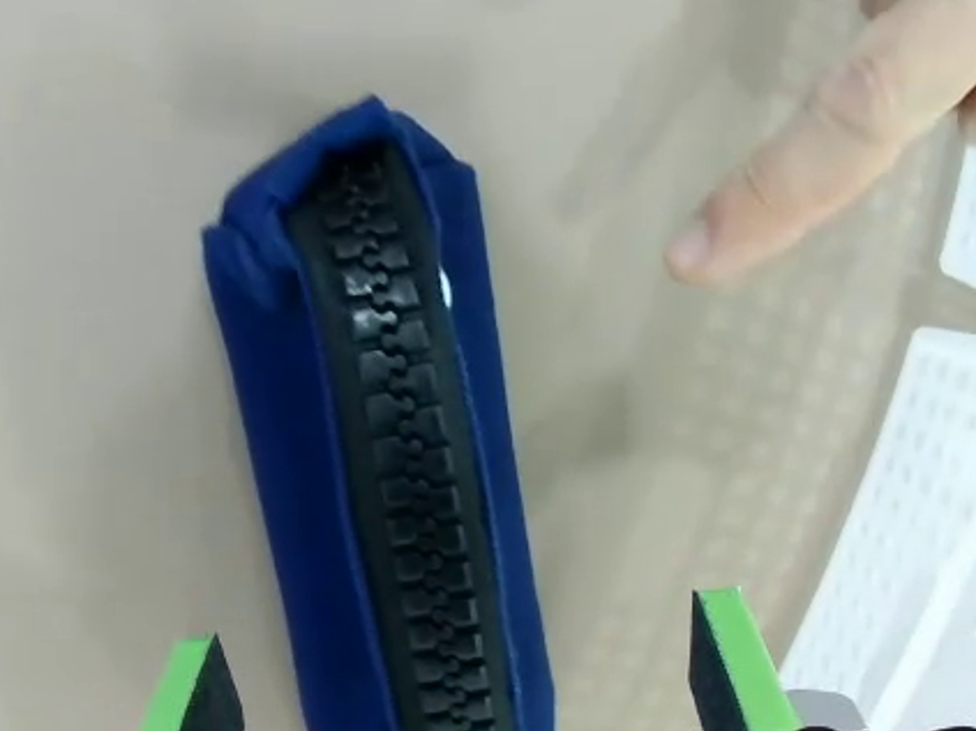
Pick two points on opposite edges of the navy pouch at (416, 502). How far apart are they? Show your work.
True size: about 7.6 cm
Edge pixels: (266, 526), (517, 487)
Size in pixels = sqrt((517 - 266)^2 + (526 - 487)^2) = 254 px
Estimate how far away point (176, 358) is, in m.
0.244
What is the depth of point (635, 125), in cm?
23.5
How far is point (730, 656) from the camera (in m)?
0.106
